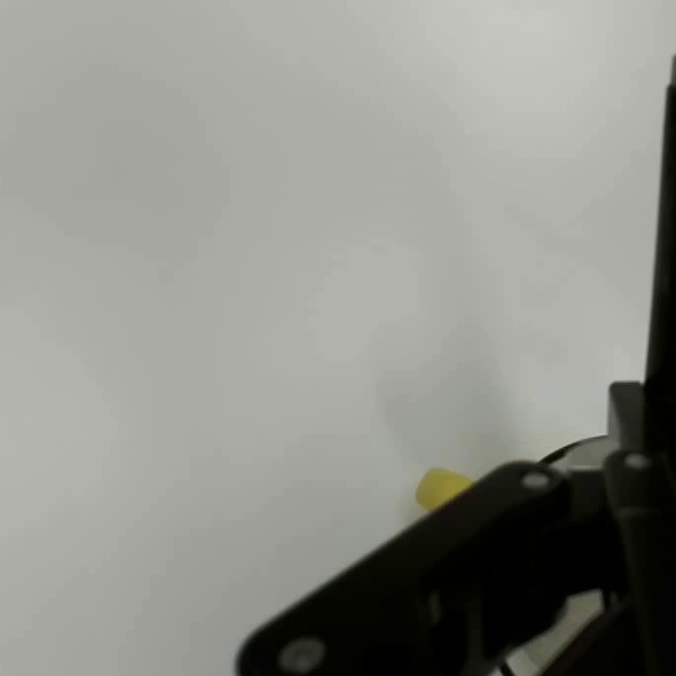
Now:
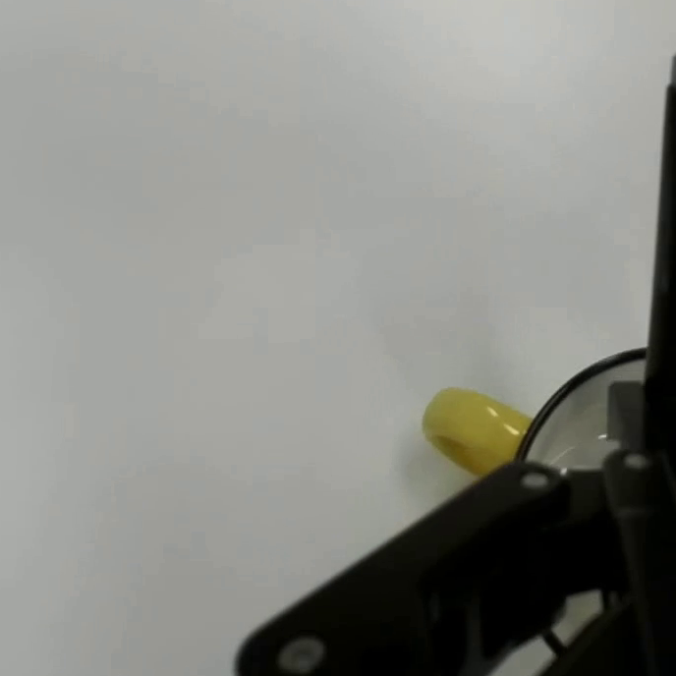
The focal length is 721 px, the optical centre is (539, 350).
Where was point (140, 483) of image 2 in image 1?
[191, 542]
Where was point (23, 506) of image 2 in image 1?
[95, 564]
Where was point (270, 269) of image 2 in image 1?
[291, 351]
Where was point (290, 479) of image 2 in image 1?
[314, 535]
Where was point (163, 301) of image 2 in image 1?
[202, 383]
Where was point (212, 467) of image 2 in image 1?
[249, 526]
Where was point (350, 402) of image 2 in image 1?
[363, 466]
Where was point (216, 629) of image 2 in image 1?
hidden
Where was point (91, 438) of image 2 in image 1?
[148, 505]
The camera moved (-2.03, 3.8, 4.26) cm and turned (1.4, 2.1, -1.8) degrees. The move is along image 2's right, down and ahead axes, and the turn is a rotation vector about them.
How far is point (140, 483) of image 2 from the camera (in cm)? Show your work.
Same point in image 1: (191, 542)
Lens distortion: small
With the camera's turn undone = (191, 542) rotated by (-1.4, -2.1, 1.8) degrees = (149, 553)
Parallax in y = 553 - 483 = 70 px
Pixels from centre = 553 - 350 = 203 px
Depth = (focal length * move down - pixels from centre * move ahead) / parallax = (721 * 3.8 - 203 * 4.26) / 70 = (2739.8 - 864.78) / 70 = 1875.02 / 70 = 26.8 cm
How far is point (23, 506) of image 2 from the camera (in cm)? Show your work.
Same point in image 1: (95, 564)
Lens distortion: small
With the camera's turn undone = (95, 564) rotated by (-1.4, -2.1, 1.8) degrees = (47, 574)
Parallax in y = 574 - 506 = 68 px
Pixels from centre = 574 - 350 = 224 px
Depth = (focal length * move down - pixels from centre * move ahead) / parallax = (721 * 3.8 - 224 * 4.26) / 68 = (2739.8 - 954.24) / 68 = 1785.56 / 68 = 26.3 cm
